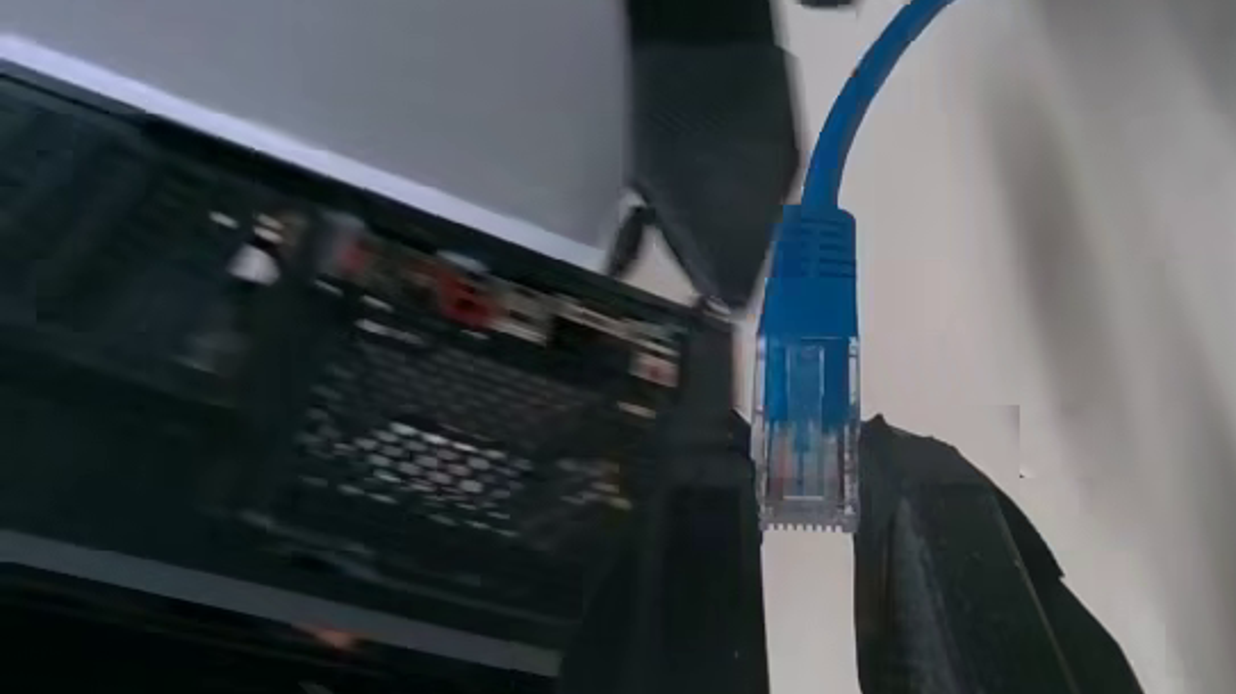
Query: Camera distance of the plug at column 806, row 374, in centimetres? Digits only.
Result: 8.8
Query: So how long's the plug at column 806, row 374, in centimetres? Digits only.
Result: 3.4
